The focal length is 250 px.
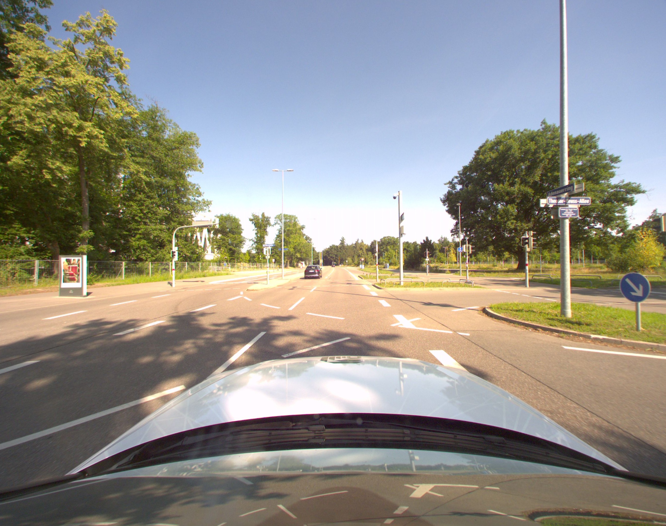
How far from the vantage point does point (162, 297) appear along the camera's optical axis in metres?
14.0

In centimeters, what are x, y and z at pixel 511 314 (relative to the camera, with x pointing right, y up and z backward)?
(466, -139, -666)

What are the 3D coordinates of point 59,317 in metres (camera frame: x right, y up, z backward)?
(-9.42, -1.89, -8.46)

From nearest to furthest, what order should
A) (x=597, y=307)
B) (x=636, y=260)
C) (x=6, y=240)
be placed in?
(x=597, y=307)
(x=6, y=240)
(x=636, y=260)

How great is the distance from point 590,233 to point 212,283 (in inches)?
1723

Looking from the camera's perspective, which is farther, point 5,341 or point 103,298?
point 103,298

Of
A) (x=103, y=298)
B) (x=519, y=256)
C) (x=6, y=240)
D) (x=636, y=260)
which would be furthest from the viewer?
(x=519, y=256)

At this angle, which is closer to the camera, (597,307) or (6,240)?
(597,307)

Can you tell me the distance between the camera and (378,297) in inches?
432

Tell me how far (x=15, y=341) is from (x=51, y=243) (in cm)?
2303

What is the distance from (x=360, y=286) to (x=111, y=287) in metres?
19.7

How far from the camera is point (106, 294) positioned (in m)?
15.9

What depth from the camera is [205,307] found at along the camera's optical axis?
9.60 metres

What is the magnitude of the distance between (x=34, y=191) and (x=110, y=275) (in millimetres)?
9563

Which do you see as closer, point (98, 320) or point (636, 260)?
point (98, 320)

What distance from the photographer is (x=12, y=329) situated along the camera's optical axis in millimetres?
6936

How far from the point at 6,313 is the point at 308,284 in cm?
1471

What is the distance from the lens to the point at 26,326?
23.7 feet

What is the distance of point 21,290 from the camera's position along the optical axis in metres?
16.1

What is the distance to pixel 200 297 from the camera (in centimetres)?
1307

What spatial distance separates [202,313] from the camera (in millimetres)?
8309

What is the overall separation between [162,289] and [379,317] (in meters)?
20.2

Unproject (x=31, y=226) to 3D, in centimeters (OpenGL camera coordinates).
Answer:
(-2428, 278, -1978)
